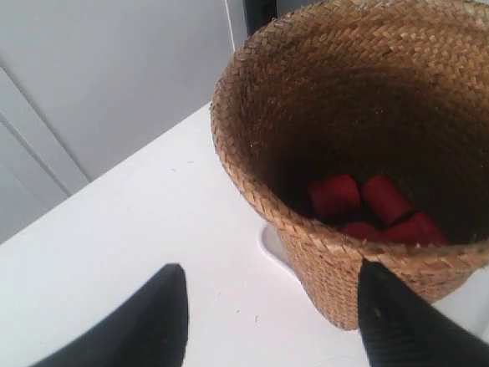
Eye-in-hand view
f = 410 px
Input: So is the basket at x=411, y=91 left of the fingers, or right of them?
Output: Right
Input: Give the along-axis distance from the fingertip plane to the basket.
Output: Approx. 31.2 centimetres
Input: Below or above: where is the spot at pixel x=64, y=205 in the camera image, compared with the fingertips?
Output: Above
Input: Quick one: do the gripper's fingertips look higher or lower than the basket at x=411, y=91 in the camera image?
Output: Lower
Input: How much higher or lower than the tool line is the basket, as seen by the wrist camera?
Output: Up 1.3 centimetres
